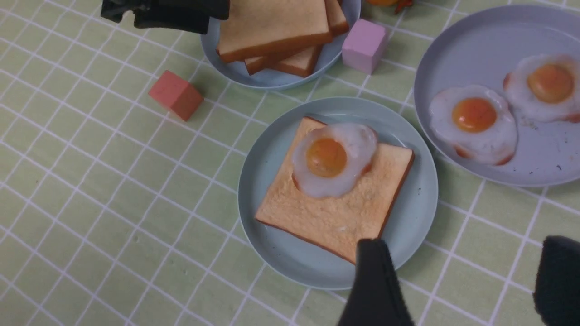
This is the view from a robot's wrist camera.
nearer of the surface at [152, 144] and the surface at [189, 289] = surface at [189, 289]
depth of the surface at [198, 103] (cm) = 46.5
spatial distance the surface at [414, 189] to the surface at [319, 222] (cm) = 9.3
the surface at [414, 189] distance to camera (cm) = 37.9
range to the surface at [319, 222] (cm) = 37.1
camera-to-surface at [301, 31] distance (cm) = 40.8
